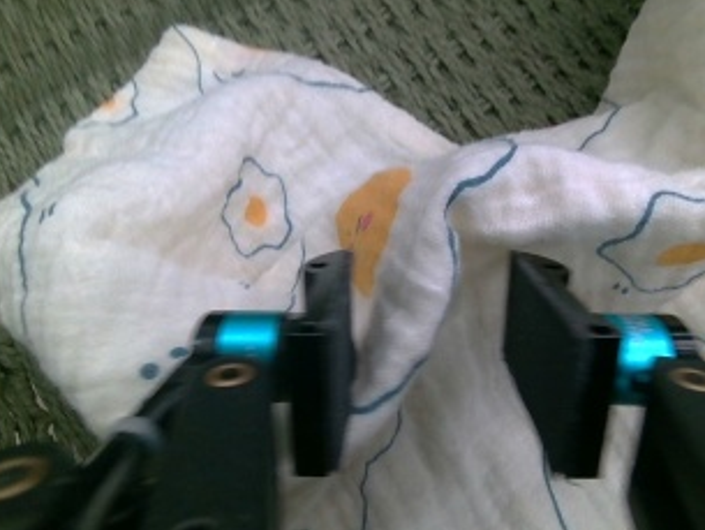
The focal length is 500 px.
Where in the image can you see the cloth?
(401, 211)

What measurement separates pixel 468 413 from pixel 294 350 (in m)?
0.069

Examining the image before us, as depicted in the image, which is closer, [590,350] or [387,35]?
[590,350]

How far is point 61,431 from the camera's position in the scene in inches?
6.14

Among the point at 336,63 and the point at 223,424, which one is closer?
the point at 223,424

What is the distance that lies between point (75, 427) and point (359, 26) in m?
0.164

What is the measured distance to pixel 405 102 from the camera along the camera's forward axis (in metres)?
0.174

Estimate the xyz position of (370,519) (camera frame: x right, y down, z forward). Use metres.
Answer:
(0.005, 0.072, 0.141)

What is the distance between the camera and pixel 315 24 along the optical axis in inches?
7.28

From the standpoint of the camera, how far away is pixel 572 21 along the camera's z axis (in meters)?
0.177

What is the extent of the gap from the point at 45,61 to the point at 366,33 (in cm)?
11.7

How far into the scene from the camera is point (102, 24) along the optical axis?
0.626 feet

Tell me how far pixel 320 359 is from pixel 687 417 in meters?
0.049

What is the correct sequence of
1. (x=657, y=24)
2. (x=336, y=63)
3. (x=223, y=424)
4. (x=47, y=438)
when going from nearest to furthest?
(x=223, y=424) < (x=657, y=24) < (x=47, y=438) < (x=336, y=63)

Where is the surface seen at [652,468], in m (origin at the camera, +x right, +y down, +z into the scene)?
(0.040, 0.027, 0.064)

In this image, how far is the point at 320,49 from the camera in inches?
7.15

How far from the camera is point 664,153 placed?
0.118m

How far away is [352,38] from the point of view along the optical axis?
0.182 metres
